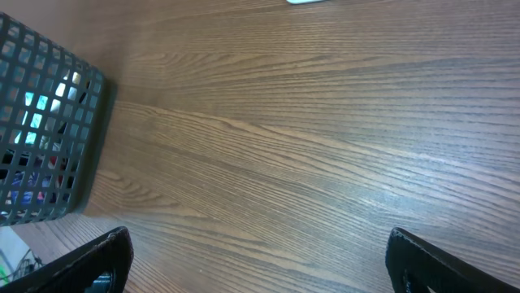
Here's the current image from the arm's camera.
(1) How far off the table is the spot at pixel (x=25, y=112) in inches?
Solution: It's 6.5 inches up.
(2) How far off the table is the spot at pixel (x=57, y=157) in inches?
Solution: It's 3.6 inches up.
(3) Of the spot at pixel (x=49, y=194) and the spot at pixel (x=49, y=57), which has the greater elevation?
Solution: It's the spot at pixel (x=49, y=57).
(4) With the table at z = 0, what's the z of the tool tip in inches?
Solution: The tips are 10.3 inches up.
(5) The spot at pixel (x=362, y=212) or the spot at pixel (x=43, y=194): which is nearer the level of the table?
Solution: The spot at pixel (x=362, y=212) is lower.
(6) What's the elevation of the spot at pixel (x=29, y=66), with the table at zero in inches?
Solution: Its height is 7.1 inches.
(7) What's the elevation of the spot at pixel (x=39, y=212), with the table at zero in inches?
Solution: Its height is 3.6 inches.
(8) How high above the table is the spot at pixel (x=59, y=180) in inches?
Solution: Its height is 3.0 inches.
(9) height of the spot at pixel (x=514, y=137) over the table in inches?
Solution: It's 0.0 inches up.
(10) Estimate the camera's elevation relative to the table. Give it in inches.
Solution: The camera is at 13.8 inches.
